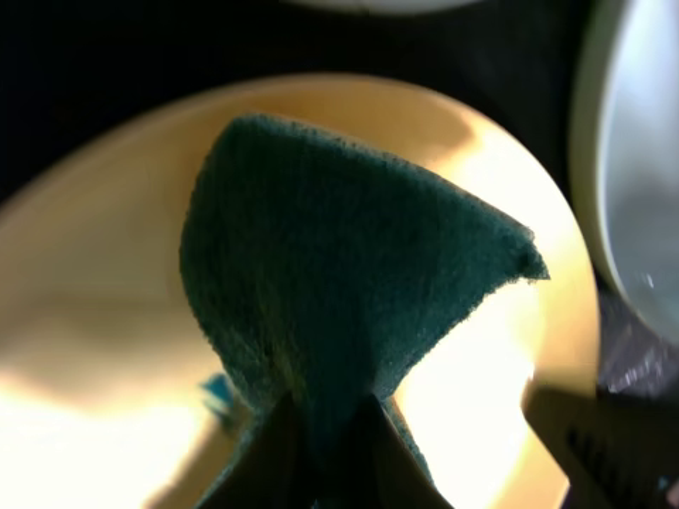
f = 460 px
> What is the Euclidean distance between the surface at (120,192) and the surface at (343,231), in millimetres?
Approx. 45 millimetres.
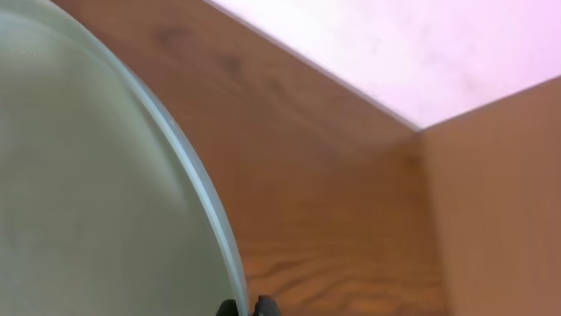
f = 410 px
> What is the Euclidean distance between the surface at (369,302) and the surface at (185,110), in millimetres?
Approx. 337 millimetres.
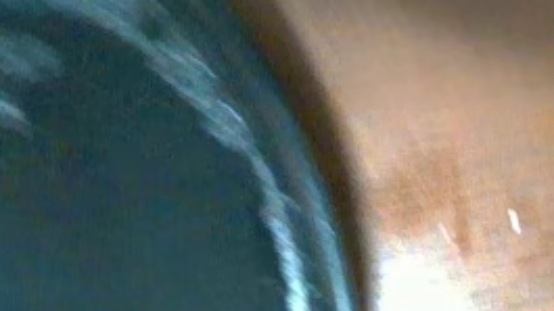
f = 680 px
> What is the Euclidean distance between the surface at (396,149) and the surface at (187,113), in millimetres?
Approx. 60 millimetres.
